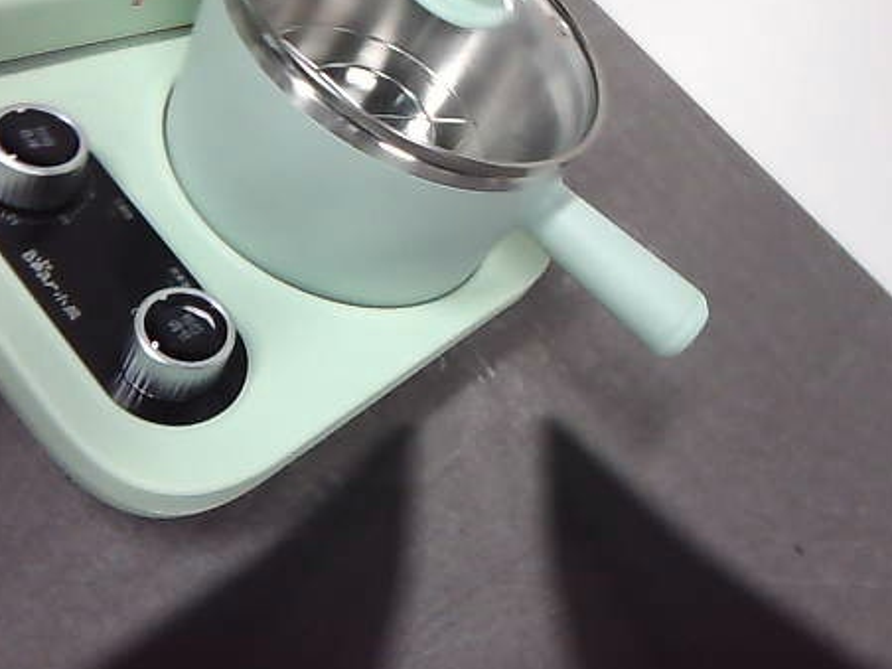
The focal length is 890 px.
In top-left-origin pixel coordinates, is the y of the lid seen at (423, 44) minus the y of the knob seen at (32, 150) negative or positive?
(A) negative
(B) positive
A
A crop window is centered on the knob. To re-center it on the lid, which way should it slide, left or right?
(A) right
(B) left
A
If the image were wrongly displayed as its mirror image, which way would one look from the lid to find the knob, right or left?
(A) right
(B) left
A
